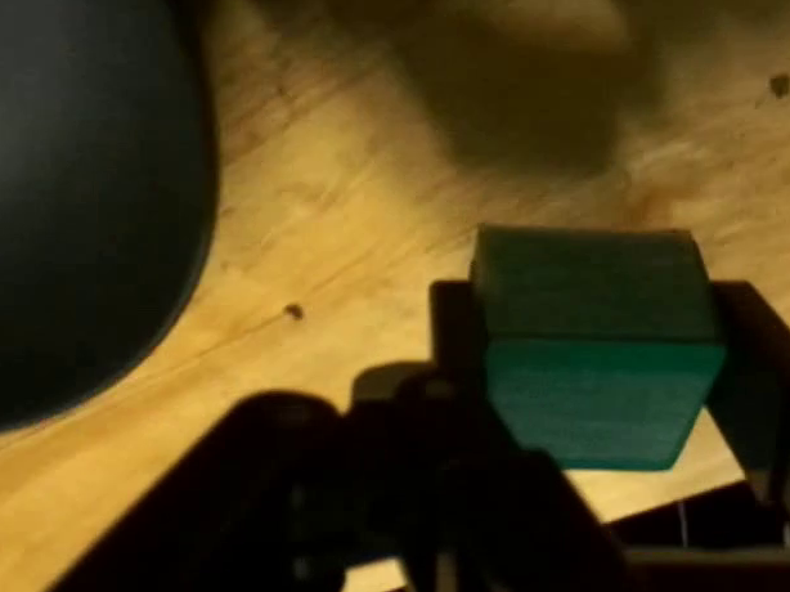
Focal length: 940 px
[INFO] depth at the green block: 15.3 cm
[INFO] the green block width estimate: 3.9 cm
